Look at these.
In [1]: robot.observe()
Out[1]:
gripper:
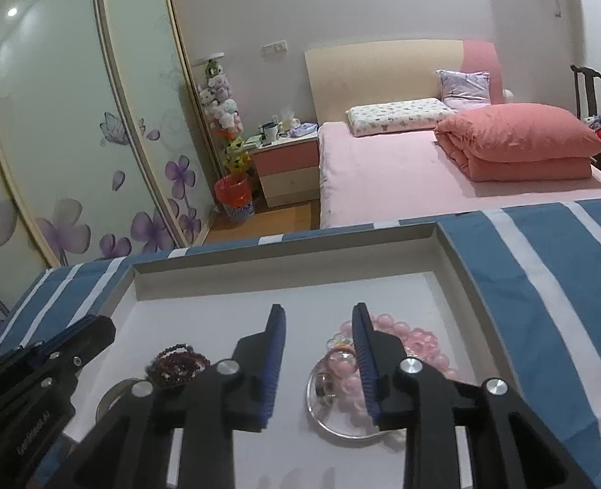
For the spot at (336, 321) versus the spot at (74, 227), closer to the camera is the spot at (336, 321).
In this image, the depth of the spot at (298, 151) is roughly 182.8 cm.
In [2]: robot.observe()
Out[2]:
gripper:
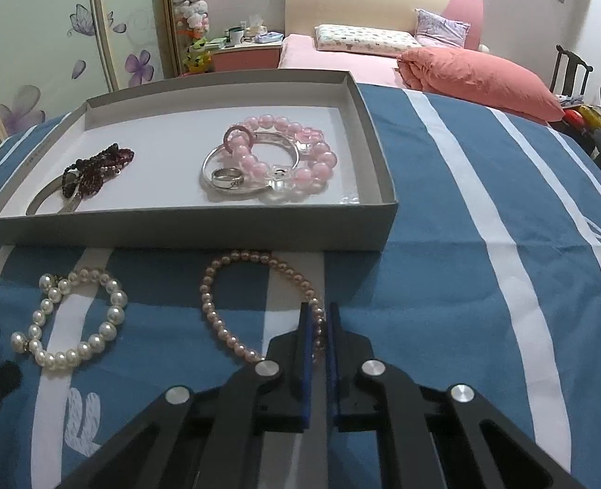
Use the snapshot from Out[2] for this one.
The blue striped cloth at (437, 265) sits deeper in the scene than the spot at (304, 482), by 6.4 cm.
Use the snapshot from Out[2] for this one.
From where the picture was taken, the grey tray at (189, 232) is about 14.0 cm away.
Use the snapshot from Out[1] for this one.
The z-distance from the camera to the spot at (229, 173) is 214.1 cm.
